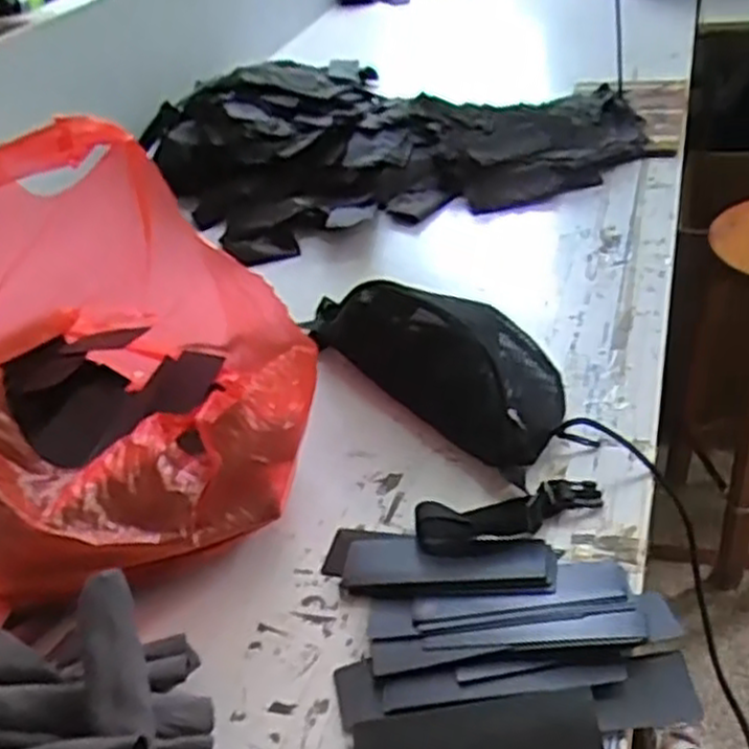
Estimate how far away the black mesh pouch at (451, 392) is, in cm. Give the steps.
Edges: (323, 298), (539, 457)
Actual span ≈ 25.5 cm
Apparent span = sqrt((539 - 323)^2 + (457 - 298)^2) = 268 px
Focal length ≈ 810 px
Distance = focal length * actual span / apparent span = 810 * 25.5 / 268 = 77.1 cm
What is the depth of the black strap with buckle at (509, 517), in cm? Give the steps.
Edges: (415, 534), (603, 500)
Actual span ≈ 14.7 cm
Apparent span = sqrt((603 - 415)^2 + (534 - 500)^2) = 191 px
Distance = focal length * actual span / apparent span = 810 * 14.7 / 191 = 62.3 cm
